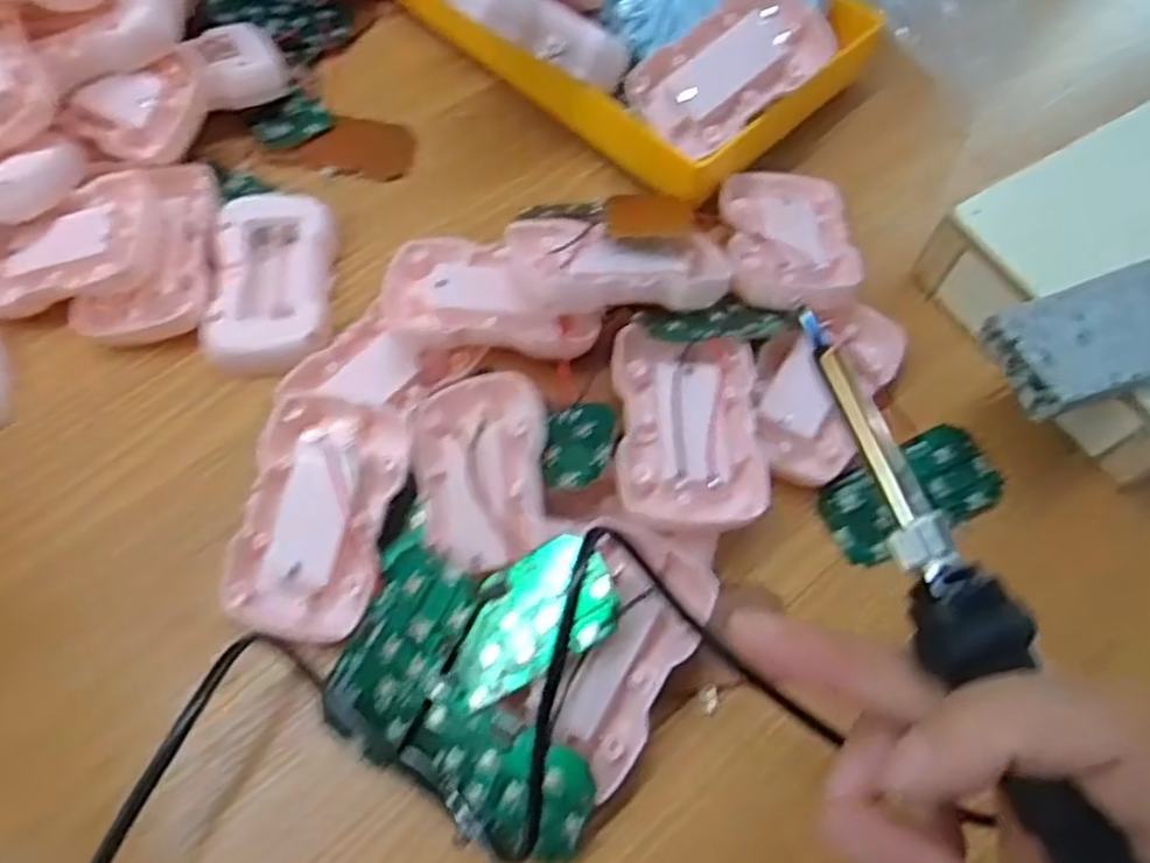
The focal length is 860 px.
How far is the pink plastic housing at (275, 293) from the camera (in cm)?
38.2
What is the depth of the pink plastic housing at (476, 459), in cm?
32.2
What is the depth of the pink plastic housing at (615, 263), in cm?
35.3
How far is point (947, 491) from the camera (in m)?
0.35
